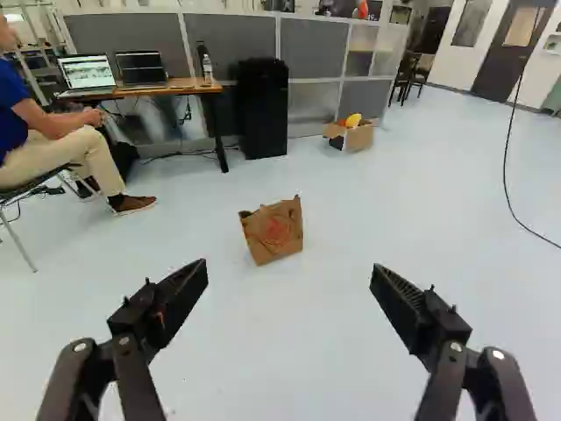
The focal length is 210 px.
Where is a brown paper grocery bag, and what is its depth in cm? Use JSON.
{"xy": [273, 230], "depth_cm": 109.7}
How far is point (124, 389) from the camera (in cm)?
8.2
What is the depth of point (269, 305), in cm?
98.9
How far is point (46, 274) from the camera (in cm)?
106.4
